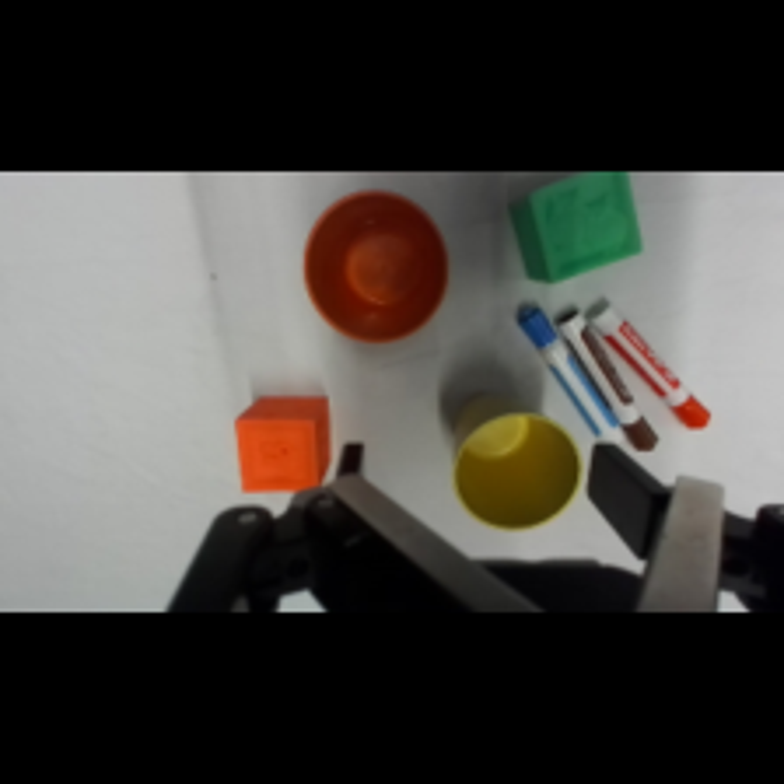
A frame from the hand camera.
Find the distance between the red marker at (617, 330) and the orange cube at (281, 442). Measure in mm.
Approximately 250 millimetres.
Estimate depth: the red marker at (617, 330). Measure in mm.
Roughly 301 millimetres from the viewpoint.
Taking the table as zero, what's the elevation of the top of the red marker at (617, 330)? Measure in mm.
It reaches 16 millimetres.
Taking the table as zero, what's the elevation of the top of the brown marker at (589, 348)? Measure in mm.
It reaches 16 millimetres.
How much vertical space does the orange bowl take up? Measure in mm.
It stands 71 millimetres high.
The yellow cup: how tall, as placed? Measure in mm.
I'd say 77 millimetres.
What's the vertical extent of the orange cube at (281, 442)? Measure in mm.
I'd say 52 millimetres.
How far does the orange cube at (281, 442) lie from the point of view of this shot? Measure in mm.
Close to 295 millimetres.
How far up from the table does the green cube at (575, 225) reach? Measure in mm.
It stands 51 millimetres high.
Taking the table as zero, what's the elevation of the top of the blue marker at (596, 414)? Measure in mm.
It reaches 16 millimetres.
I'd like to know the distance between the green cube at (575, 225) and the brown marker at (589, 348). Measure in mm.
Just about 92 millimetres.
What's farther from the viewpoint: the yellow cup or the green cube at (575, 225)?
The yellow cup is the more distant one.
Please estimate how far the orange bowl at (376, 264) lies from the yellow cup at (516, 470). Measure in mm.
It comes to 187 millimetres.
